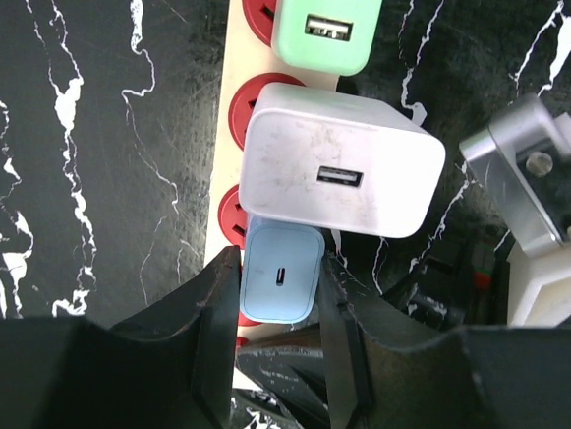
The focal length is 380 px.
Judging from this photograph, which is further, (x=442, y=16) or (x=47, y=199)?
(x=47, y=199)

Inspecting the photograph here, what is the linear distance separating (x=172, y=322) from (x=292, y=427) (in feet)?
0.773

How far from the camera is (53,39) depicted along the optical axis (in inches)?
7.28

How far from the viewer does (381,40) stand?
0.178 metres

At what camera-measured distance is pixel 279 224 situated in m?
0.131

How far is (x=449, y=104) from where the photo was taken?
0.186 metres

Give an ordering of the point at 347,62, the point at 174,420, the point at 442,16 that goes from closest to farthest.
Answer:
1. the point at 174,420
2. the point at 347,62
3. the point at 442,16

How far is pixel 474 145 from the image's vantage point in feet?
0.350

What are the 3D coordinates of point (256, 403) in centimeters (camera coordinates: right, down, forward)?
(-1.9, 12.9, 26.1)

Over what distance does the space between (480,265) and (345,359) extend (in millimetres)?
78

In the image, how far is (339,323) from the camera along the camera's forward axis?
0.324 feet

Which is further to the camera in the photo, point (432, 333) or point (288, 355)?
point (288, 355)

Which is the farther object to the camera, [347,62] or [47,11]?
[47,11]

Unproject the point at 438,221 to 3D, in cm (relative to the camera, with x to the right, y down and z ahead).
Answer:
(8.4, 0.4, 21.0)

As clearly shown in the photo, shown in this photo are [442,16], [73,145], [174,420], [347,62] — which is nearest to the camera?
[174,420]

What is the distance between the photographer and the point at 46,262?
0.764 ft

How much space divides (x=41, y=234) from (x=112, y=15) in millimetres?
132

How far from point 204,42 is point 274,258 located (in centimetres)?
11.4

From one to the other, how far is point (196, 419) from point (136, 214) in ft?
0.536

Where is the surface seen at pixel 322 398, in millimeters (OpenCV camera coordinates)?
(17, 81, 170)

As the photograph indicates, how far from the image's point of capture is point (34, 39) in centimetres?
18.5

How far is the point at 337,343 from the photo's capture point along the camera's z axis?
0.103 m

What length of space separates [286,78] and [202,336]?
11.4cm
